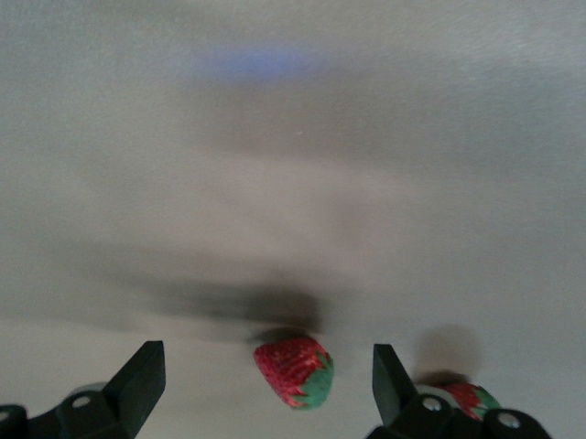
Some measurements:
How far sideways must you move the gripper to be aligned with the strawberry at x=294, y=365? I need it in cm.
Right: 1.0 centimetres.
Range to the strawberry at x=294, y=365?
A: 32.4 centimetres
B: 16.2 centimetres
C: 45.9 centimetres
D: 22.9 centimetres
B
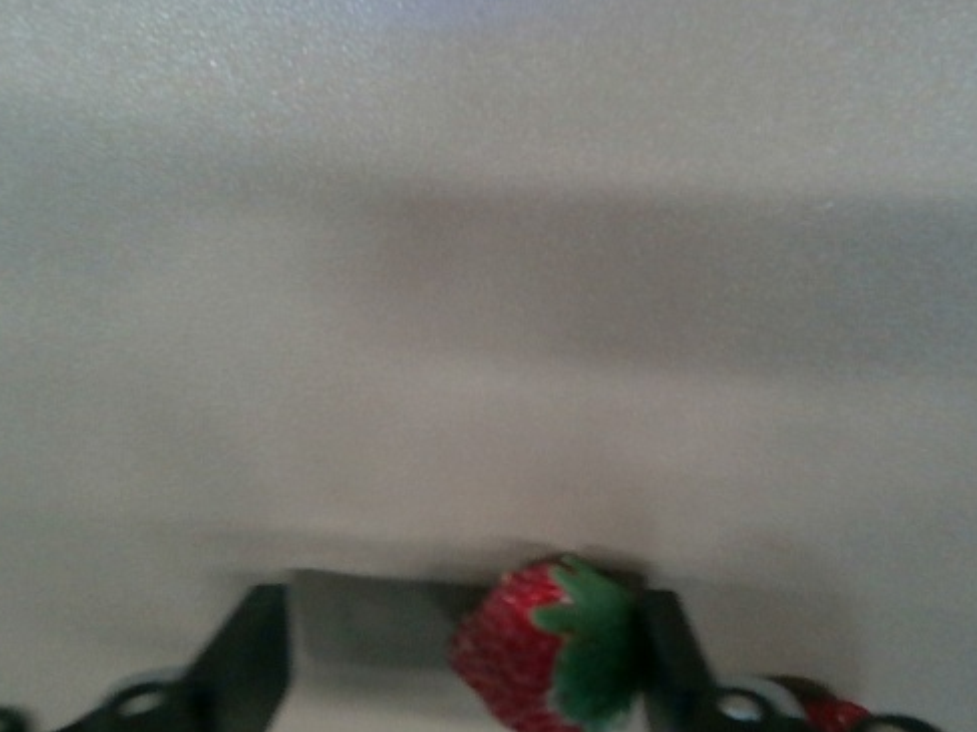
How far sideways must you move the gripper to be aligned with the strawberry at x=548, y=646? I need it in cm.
Right: 1.5 centimetres.
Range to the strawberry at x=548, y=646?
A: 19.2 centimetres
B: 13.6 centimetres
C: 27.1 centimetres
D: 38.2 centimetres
B
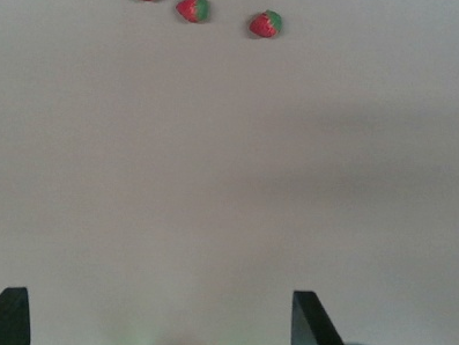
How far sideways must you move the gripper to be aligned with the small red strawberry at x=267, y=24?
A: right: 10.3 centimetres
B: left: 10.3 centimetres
A
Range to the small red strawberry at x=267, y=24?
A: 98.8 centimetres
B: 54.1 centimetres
B
